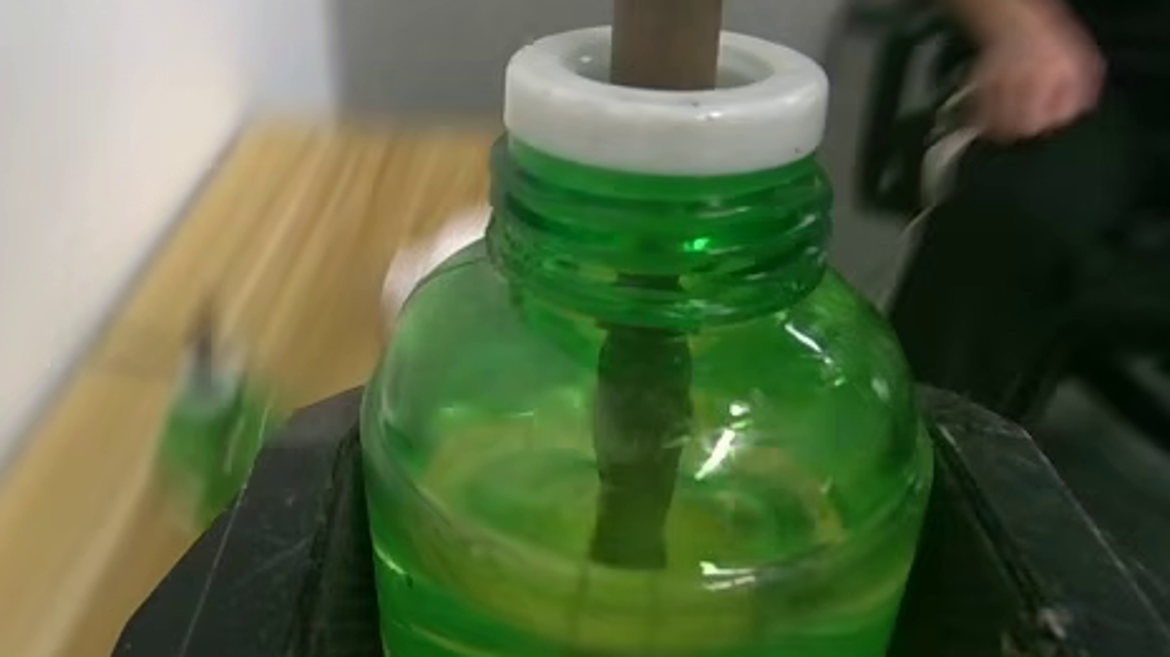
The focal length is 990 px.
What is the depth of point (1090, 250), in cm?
81.8
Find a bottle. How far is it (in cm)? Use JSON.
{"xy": [647, 313], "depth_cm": 6.7}
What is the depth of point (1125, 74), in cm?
87.7
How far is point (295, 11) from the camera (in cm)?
66.7
